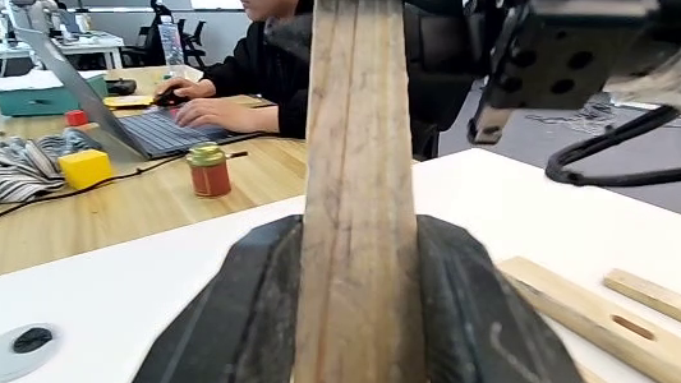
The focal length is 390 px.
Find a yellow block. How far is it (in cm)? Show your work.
Location: (87, 167)
Endpoints: (81, 152), (91, 184)
Apparent span = √((91 − 81)² + (184 − 152)²) = 34 px
Physical span ≈ 4.8 cm
Depth = focal length × physical span / apparent span = 390 × 4.8 / 34 = 55.1 cm
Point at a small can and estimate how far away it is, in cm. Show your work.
Location: (206, 158)
Endpoints: (203, 143), (213, 196)
Apparent span = √((213 − 203)² + (196 − 143)²) = 54 px
Physical span ≈ 7.6 cm
Depth = focal length × physical span / apparent span = 390 × 7.6 / 54 = 54.9 cm
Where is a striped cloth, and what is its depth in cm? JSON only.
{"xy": [13, 170], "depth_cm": 55.3}
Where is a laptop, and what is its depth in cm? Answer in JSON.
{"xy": [152, 133], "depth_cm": 78.6}
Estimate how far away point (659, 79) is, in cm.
15.6
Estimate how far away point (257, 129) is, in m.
0.807
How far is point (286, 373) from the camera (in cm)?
7.4
